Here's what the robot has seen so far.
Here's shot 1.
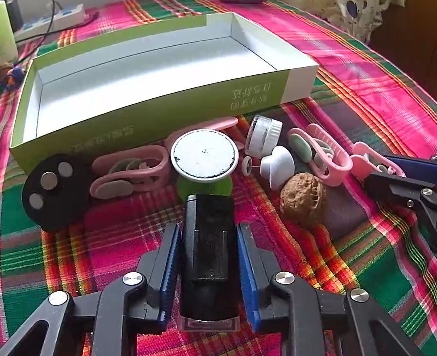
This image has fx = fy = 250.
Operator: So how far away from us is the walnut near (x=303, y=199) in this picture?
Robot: 121 millimetres
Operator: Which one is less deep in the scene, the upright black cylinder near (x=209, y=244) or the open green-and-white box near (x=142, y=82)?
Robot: The upright black cylinder
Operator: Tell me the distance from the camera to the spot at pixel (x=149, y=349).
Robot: 93 millimetres
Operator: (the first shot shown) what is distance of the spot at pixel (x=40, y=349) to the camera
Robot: 45 millimetres
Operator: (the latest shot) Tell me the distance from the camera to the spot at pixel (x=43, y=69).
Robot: 195 millimetres
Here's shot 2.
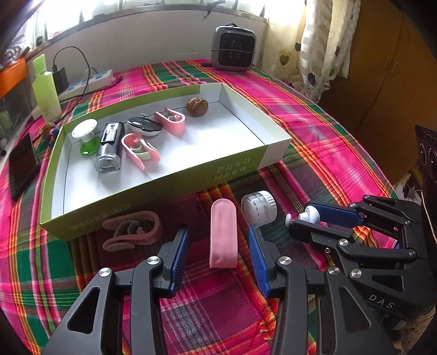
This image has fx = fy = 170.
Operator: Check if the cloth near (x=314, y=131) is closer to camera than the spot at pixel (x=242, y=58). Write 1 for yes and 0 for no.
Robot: 1
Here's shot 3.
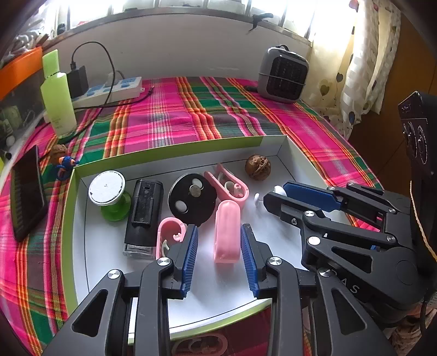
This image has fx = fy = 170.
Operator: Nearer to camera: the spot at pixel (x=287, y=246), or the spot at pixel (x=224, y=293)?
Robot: The spot at pixel (x=224, y=293)
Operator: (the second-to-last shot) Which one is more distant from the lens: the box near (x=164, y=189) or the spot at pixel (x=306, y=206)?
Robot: The spot at pixel (x=306, y=206)
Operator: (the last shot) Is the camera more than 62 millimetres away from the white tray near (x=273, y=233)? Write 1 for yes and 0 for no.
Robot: 1
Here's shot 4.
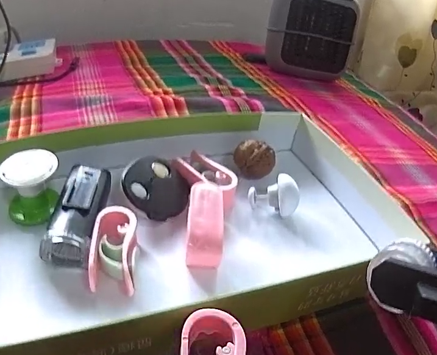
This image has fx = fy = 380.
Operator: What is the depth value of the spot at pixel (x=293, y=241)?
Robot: 219 millimetres
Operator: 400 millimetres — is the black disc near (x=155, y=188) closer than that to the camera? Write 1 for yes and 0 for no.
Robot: 1
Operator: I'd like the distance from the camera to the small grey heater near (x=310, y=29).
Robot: 448 millimetres
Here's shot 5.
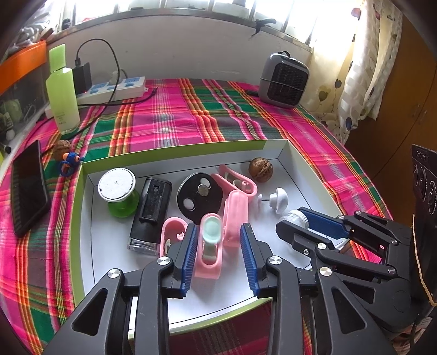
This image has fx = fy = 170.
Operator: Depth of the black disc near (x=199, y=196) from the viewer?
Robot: 139 millimetres
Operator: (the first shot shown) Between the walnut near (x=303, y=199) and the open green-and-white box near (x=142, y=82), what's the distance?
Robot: 174 millimetres
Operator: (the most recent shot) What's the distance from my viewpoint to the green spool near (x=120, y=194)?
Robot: 114 millimetres
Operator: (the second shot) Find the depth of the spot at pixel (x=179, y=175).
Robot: 114 millimetres
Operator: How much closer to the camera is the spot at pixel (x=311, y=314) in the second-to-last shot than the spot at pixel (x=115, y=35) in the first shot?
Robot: 36 millimetres
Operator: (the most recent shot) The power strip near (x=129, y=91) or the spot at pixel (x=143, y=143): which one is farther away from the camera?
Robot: The power strip near (x=129, y=91)
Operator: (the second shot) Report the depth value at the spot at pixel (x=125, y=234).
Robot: 107 millimetres
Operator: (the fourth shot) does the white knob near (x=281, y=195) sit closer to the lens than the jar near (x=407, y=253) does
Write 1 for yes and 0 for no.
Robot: 0
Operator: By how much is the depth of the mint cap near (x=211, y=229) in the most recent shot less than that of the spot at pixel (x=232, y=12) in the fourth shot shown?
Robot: 516 millimetres
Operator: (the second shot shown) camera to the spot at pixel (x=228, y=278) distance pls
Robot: 109 millimetres
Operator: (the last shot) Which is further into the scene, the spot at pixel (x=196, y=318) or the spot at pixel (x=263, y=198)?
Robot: The spot at pixel (x=263, y=198)
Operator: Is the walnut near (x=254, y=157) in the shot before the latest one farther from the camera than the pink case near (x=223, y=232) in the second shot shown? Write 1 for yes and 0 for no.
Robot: 1
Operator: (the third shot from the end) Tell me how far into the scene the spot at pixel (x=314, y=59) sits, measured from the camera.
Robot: 440 millimetres
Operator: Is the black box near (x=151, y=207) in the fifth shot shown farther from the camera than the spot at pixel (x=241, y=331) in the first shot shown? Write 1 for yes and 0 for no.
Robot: 1
